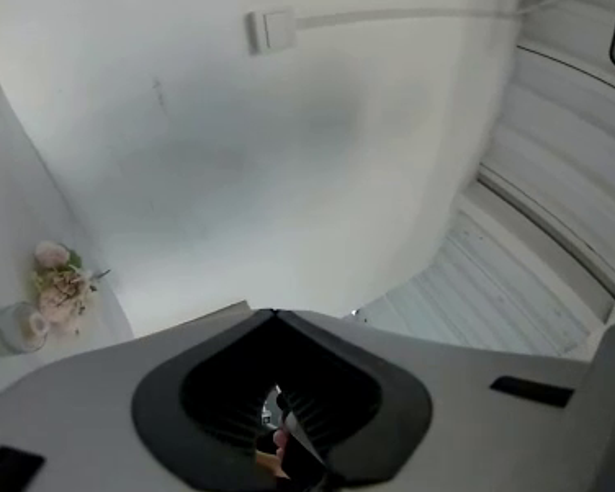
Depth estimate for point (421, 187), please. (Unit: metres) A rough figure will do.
Approximately 1.14 metres.
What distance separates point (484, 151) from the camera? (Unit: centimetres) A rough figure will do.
Approximately 126 centimetres.
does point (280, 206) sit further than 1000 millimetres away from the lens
No.
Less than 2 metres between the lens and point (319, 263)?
Yes.
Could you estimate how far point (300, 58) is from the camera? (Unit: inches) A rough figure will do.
Approximately 18 inches.
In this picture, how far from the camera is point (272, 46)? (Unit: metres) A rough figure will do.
Approximately 0.38 metres.
